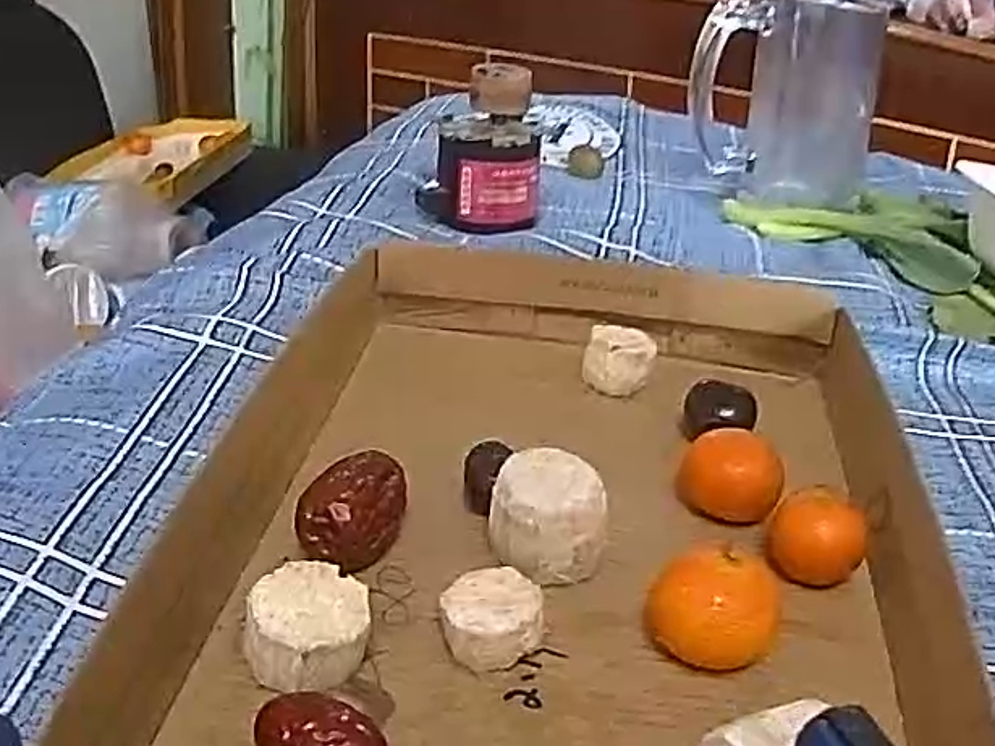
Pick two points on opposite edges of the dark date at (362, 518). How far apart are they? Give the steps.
Actual span ≈ 2.9 cm
Edge pixels: (319, 475), (390, 546)
Span in the image = √((390 - 319)² + (546 - 475)²) = 100 px
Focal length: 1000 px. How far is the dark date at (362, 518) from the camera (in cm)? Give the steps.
Depth = focal length · actual span / span in the image = 1000 · 2.9 / 100 = 29.0 cm
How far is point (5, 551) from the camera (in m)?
0.278
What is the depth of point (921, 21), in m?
0.964
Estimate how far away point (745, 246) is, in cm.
53.3
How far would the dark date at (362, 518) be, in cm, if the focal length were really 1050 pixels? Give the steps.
Depth = focal length · actual span / span in the image = 1050 · 2.9 / 100 = 30.4 cm
